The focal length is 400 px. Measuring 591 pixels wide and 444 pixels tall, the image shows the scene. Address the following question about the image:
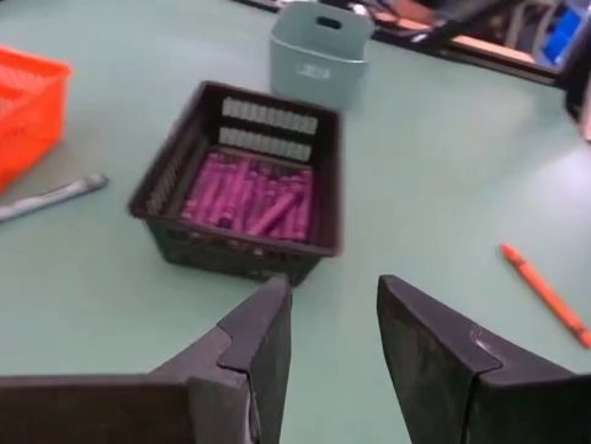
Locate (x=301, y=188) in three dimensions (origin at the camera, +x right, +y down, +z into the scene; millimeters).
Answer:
(4, -25, 302)

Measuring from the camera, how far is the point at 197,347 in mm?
67

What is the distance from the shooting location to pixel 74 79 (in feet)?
1.23

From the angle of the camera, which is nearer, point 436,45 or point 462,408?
point 462,408

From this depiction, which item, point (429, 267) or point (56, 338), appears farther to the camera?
point (429, 267)

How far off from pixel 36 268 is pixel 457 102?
1.651ft

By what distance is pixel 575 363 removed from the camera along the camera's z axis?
263mm

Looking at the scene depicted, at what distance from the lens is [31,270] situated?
0.22 m

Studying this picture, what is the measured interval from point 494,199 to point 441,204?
6.4cm

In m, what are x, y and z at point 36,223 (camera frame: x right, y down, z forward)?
(-0.159, 0.001, 0.243)

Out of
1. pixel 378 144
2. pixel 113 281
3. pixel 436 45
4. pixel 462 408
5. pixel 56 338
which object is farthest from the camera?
pixel 436 45

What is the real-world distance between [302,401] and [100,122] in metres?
0.28

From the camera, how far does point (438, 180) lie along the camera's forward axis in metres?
0.39

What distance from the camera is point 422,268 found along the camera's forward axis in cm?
29.9

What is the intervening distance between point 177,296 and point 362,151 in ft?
0.79

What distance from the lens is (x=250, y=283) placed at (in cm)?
24.9

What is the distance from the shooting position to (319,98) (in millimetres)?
403
